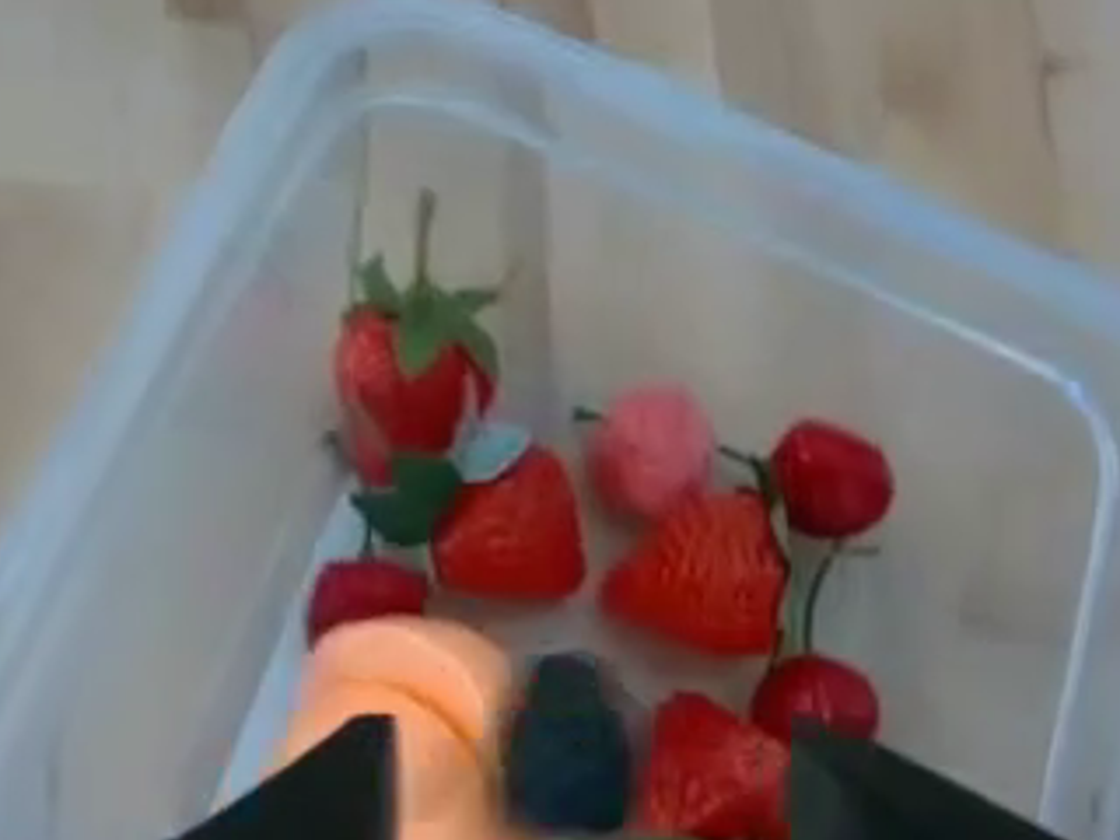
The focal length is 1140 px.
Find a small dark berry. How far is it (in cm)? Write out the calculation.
Pixel: (572, 740)
Edges: (570, 652), (570, 838)
Span in the image = 838 − 652 = 186 px
True span ≈ 3.0 cm
Depth = focal length × true span ÷ span in the image = 1140 × 3.0 ÷ 186 = 18.4 cm
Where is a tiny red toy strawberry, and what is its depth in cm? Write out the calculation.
Pixel: (701, 582)
Edges: (610, 574), (785, 574)
Span in the image = 785 − 610 = 175 px
True span ≈ 3.5 cm
Depth = focal length × true span ÷ span in the image = 1140 × 3.5 ÷ 175 = 22.8 cm
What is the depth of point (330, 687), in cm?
17.7
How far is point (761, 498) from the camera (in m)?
0.235
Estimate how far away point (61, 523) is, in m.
0.223
